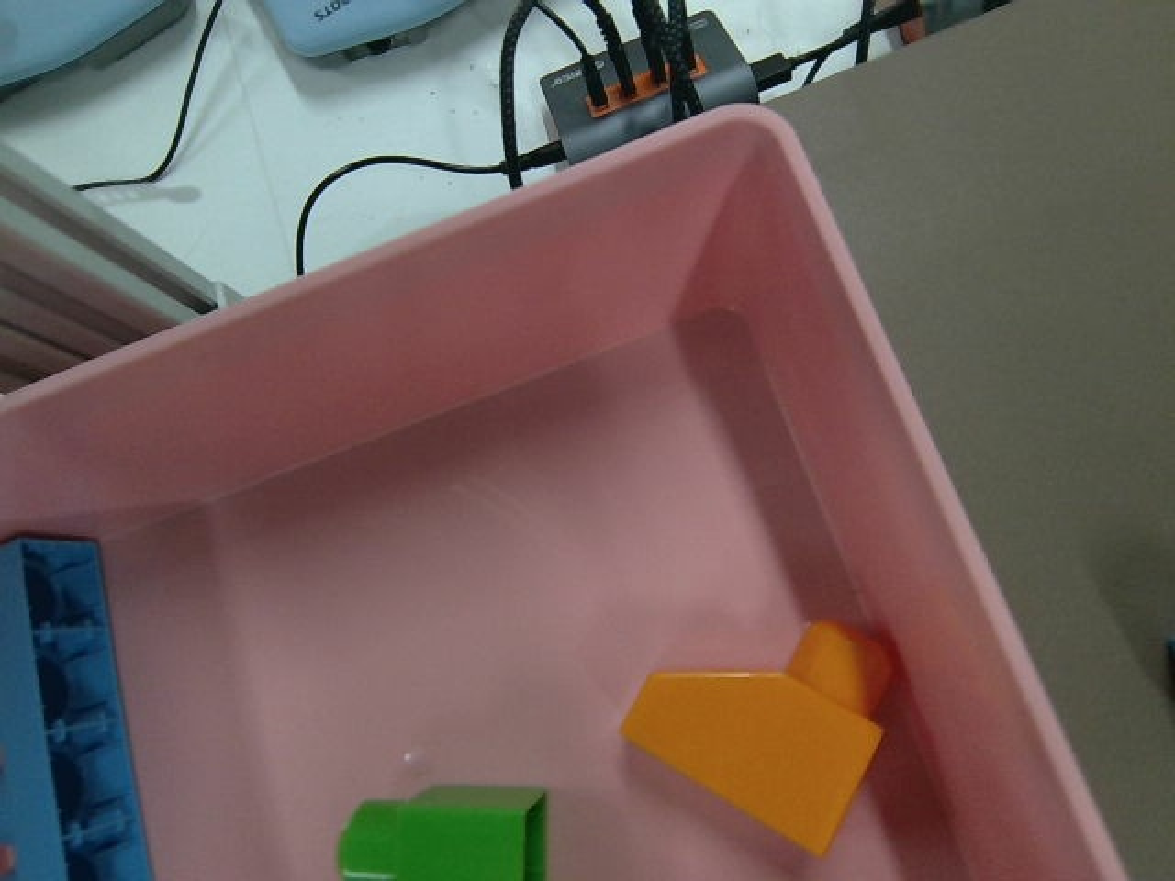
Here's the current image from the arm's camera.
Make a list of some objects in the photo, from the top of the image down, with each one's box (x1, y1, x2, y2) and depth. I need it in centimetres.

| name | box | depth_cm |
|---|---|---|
| black USB hub | [540, 11, 758, 163] | 39.8 |
| pink plastic bin | [0, 108, 1125, 881] | 29.5 |
| blue toy block | [0, 540, 152, 881] | 26.5 |
| orange toy block | [622, 622, 892, 855] | 23.1 |
| green toy block | [338, 786, 545, 881] | 23.9 |

